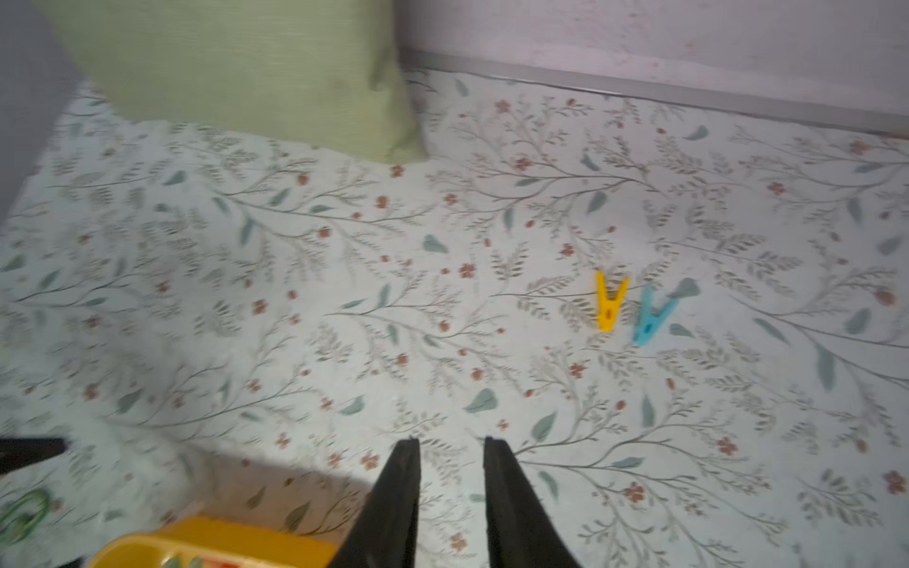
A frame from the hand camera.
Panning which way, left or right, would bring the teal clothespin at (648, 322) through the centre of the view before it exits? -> right
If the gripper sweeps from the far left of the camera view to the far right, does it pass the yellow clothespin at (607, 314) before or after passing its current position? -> after
